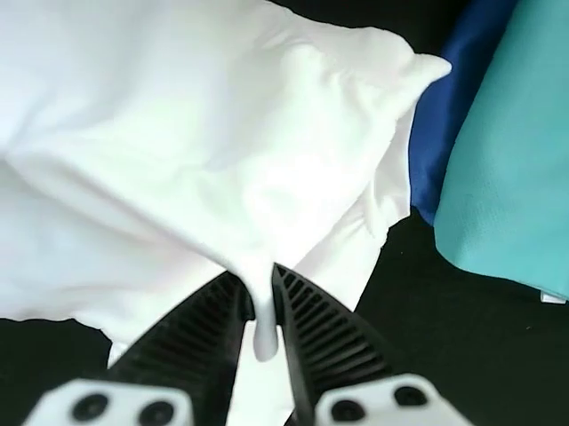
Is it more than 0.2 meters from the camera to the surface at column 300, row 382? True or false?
false
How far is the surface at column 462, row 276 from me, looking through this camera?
0.233 meters
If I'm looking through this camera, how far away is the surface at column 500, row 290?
0.236 meters
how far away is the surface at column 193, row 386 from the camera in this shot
0.081 meters
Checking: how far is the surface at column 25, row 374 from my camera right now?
0.241 meters
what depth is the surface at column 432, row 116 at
0.190 meters
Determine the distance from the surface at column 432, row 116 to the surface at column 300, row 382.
0.148 meters
